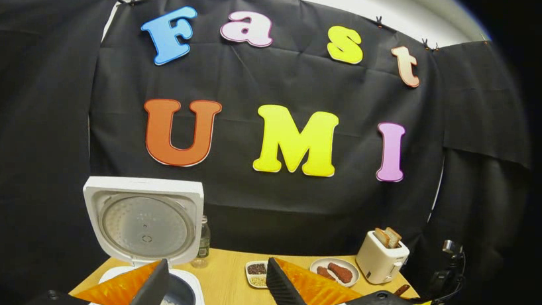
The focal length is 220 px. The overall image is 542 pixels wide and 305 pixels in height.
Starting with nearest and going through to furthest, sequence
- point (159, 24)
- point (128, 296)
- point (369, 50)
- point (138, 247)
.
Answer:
point (128, 296), point (138, 247), point (159, 24), point (369, 50)

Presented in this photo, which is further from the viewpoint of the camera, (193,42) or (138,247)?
(193,42)

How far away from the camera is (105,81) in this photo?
2.163 feet

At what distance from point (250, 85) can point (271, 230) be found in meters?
0.673

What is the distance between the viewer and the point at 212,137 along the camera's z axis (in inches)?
31.16

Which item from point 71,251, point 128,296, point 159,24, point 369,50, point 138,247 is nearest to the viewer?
point 128,296

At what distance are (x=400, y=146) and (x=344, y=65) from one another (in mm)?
465

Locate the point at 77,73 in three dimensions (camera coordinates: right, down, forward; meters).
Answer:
(-0.743, -0.400, 0.523)

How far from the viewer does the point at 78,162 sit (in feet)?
1.892

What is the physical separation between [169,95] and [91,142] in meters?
0.422

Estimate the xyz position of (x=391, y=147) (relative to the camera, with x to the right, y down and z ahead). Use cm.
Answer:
(53.9, -3.6, 82.4)

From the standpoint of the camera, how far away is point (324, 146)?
0.852m

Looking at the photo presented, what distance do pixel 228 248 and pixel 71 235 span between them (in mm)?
688

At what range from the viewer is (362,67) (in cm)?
84.6

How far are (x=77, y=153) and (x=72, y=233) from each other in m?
0.386

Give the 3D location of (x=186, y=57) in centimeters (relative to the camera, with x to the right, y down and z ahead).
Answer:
(-32.9, -46.8, 75.9)

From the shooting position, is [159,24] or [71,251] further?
[159,24]

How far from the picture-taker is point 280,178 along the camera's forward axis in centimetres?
83.3

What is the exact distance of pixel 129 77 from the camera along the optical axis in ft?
2.316

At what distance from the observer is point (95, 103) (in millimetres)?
652

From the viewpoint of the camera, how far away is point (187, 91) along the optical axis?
0.771 m

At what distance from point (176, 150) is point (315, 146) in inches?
21.80

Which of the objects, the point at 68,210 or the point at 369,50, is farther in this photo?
the point at 369,50
